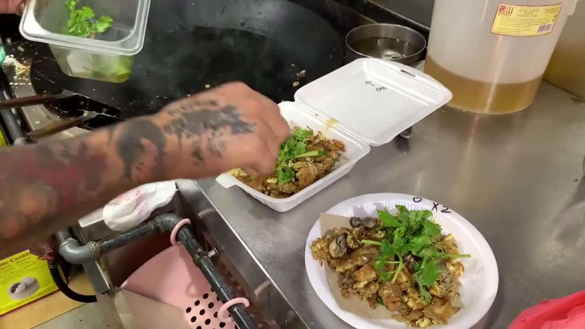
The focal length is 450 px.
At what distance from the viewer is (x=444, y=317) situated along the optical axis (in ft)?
1.68

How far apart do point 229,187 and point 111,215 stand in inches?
8.2

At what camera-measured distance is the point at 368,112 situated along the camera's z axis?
79 centimetres

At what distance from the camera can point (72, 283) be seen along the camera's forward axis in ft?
4.10

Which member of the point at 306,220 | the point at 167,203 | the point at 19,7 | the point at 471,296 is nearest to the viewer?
the point at 471,296

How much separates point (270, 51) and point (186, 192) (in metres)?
0.52

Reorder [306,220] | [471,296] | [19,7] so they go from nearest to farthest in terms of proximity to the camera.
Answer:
1. [471,296]
2. [306,220]
3. [19,7]

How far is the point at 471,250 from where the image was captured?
1.90 feet

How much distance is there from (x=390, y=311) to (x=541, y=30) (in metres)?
0.52

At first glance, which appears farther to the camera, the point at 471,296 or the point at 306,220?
the point at 306,220

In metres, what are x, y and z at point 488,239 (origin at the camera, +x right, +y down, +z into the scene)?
(0.27, 0.10, 0.62)

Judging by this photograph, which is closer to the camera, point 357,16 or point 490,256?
point 490,256

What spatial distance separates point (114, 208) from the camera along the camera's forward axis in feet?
2.39

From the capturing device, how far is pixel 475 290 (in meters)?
0.54

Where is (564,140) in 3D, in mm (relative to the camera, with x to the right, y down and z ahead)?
(476, -41, 792)

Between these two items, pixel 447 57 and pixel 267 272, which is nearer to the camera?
pixel 267 272

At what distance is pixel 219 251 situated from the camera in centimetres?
71

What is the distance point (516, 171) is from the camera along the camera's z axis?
74 centimetres

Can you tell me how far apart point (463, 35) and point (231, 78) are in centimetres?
51

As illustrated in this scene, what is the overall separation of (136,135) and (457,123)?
602mm

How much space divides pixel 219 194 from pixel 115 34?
48cm

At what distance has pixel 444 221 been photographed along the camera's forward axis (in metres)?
0.61

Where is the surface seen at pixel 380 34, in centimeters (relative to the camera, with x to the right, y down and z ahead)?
(21, -31, 109)
